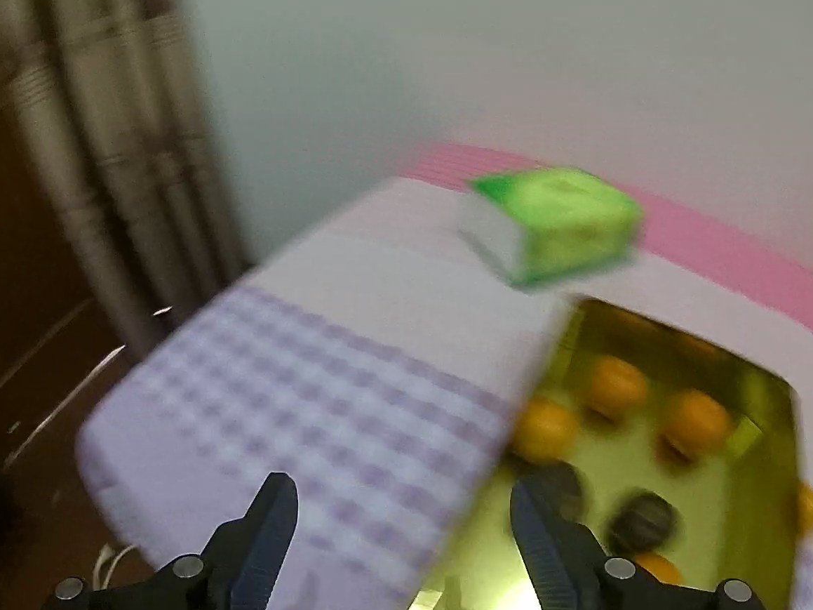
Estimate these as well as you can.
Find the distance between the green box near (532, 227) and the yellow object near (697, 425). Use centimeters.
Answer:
18.3 cm
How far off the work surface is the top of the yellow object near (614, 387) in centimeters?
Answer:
It reaches 3.1 cm.
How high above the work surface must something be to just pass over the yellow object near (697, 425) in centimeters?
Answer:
It reaches 3.4 cm.
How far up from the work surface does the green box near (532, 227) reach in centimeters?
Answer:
It's 6.4 cm tall.
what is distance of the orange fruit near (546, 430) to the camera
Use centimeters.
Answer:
Roughly 21.3 cm.
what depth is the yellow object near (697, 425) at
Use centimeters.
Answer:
21.0 cm, roughly.
